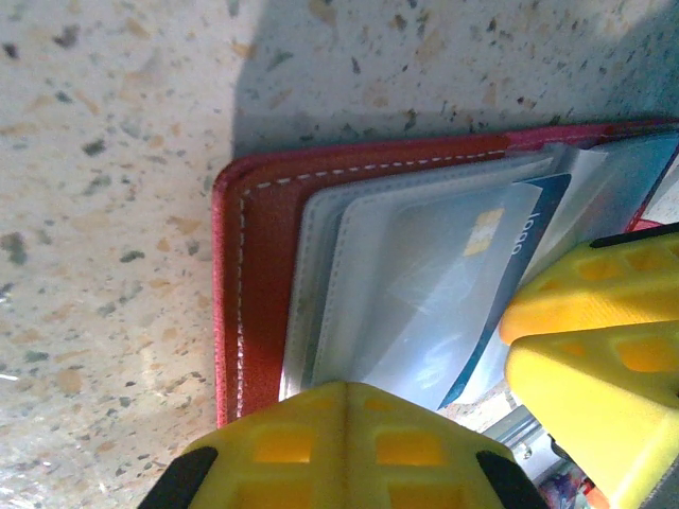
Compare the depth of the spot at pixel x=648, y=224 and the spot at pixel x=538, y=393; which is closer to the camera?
the spot at pixel x=538, y=393

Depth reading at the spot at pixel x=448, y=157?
7.4 cm

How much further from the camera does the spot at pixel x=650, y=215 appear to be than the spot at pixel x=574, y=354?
8.4 cm

